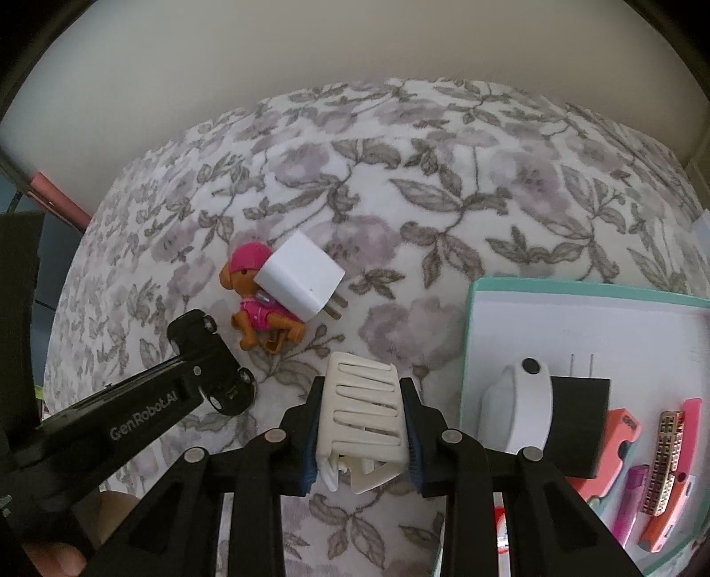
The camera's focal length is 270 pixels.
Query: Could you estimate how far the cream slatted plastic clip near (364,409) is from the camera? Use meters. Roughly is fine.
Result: 0.09
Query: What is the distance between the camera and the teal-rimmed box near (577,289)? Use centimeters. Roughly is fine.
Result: 12
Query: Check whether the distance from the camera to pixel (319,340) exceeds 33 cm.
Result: no
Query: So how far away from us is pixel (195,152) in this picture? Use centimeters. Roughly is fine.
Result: 32
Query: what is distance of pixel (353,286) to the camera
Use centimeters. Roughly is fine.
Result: 18
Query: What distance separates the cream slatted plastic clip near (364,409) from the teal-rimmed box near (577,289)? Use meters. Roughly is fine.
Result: 0.14
